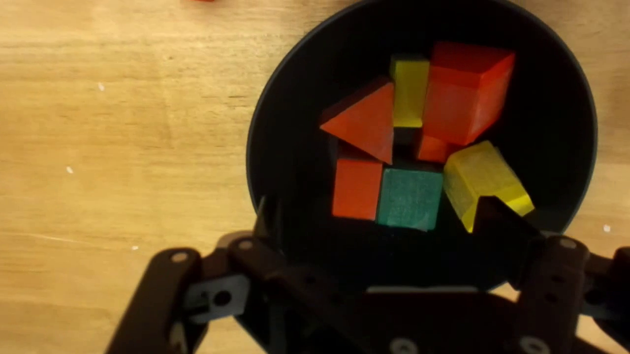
Q1. Tell me how far it is between the surface at 161,287 and the surface at 357,237. Use centimetres. Number only.
A1. 17.3

Q2. depth from camera for the surface at 611,266
Use centimetres. Number only.
A2. 11.2

Q3. What distance separates the surface at 194,318 from the camera? Use centimetres. Number only.
A3. 10.7

Q4. Quick one: depth of the surface at 289,195? Use centimetres. Number only.
A4. 22.6

Q5. If I drew a straight line from the surface at 5,161 to the surface at 194,318, how long would it be? Use centimetres. Number only.
A5. 26.5

